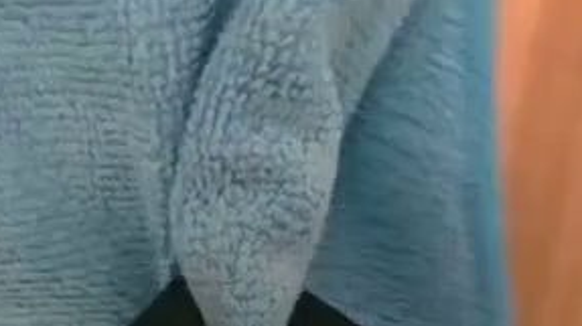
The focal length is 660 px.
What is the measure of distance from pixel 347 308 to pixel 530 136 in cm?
4.3

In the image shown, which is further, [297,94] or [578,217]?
[578,217]

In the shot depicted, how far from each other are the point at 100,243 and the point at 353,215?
4.5 centimetres

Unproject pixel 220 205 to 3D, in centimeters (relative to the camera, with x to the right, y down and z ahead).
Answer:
(-1.1, 0.6, 9.5)

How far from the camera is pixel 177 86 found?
10.8 cm

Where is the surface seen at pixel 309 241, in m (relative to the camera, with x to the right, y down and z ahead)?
(0.002, 0.012, 0.098)

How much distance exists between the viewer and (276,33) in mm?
97

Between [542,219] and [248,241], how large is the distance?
0.055m

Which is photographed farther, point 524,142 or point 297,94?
point 524,142

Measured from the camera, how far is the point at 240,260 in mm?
92

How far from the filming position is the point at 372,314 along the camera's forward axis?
114 mm

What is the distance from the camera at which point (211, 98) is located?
9.7 cm

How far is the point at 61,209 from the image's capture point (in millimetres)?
113

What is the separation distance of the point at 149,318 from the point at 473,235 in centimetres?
5.8

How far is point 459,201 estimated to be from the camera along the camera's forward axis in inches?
4.53

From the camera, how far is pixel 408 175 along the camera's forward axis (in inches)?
4.50

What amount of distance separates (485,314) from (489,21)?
0.163 ft

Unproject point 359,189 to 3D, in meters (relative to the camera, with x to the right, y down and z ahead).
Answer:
(0.011, 0.005, 0.115)

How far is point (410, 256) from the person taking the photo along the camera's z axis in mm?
115

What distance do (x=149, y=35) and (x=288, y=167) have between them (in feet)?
0.108
